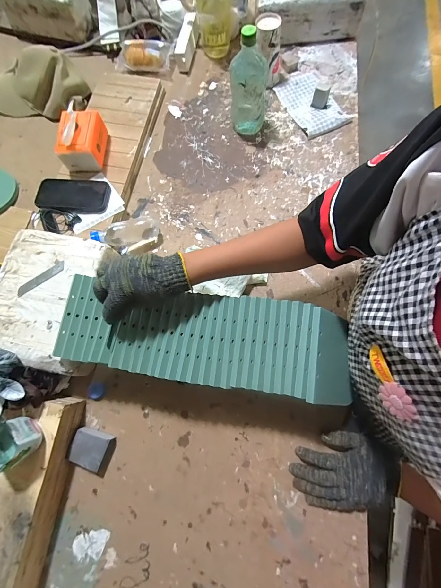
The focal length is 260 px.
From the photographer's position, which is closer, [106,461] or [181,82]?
[106,461]

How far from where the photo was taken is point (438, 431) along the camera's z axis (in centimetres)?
23.2

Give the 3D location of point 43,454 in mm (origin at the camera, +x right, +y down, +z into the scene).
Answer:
(-303, 275, 439)

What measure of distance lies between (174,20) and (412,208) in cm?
102.3

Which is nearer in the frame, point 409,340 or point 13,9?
point 409,340

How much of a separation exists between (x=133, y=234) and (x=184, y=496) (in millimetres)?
541

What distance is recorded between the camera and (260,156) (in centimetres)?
67.7

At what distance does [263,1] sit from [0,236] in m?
0.975

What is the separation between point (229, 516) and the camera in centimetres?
46.2

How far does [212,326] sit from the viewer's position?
0.423 metres

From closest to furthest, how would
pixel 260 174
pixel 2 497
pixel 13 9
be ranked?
pixel 2 497, pixel 260 174, pixel 13 9

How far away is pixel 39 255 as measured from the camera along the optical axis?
0.515m

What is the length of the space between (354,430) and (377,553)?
1.149 meters

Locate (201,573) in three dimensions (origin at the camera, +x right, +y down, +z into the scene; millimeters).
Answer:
(-34, 484, 445)

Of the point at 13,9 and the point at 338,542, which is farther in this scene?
the point at 13,9

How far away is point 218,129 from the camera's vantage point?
2.371ft

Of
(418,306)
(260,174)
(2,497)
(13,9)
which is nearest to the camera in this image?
(418,306)

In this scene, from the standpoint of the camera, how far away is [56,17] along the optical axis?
0.782 meters

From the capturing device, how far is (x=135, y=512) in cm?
47.1

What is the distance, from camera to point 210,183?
667 mm

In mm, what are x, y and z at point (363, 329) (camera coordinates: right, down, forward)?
(161, 40, 290)

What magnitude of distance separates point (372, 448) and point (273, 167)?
647 mm

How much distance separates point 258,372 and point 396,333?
0.690ft
